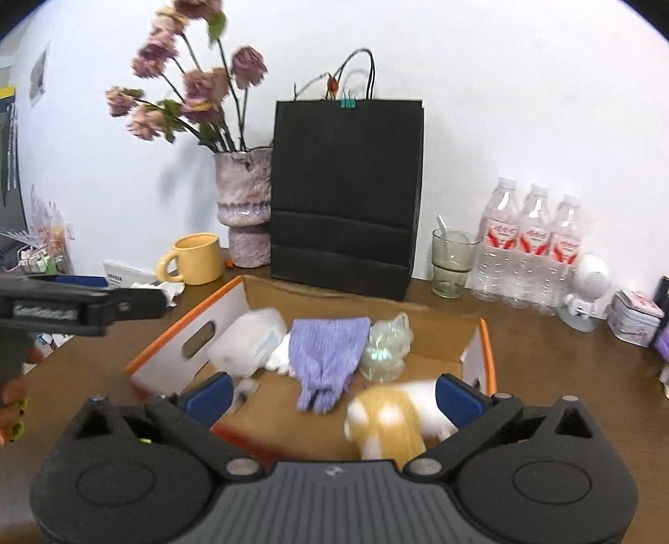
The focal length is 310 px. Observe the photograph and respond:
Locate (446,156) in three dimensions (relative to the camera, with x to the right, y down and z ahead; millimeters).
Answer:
(198, -260, 489)

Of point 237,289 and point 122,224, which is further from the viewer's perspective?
point 122,224

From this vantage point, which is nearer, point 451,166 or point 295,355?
point 295,355

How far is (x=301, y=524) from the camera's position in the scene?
41 millimetres

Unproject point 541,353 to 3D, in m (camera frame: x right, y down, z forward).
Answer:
(0.315, 0.079, 0.397)

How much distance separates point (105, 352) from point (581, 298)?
0.818 m

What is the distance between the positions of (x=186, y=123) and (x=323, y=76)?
11.00 inches

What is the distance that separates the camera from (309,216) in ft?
1.697

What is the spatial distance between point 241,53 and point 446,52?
347mm

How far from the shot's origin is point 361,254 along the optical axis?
51.3 cm

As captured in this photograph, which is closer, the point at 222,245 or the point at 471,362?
the point at 471,362

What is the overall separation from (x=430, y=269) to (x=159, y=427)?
58.2 centimetres

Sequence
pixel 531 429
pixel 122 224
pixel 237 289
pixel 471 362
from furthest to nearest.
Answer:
pixel 122 224 → pixel 237 289 → pixel 471 362 → pixel 531 429

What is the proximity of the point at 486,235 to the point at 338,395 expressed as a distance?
37.9 centimetres

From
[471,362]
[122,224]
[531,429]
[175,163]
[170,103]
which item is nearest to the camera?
[531,429]

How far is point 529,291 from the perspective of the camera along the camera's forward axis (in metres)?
0.504

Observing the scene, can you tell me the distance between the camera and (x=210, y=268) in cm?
56.4

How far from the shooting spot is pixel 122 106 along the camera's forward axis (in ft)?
1.409

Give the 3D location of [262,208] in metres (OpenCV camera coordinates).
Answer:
(-0.140, -0.180, 0.568)

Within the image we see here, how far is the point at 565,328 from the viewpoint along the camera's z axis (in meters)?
0.455

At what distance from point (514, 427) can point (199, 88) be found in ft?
1.767

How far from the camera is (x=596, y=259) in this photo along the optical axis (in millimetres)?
413

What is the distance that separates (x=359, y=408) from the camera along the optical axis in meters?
0.254
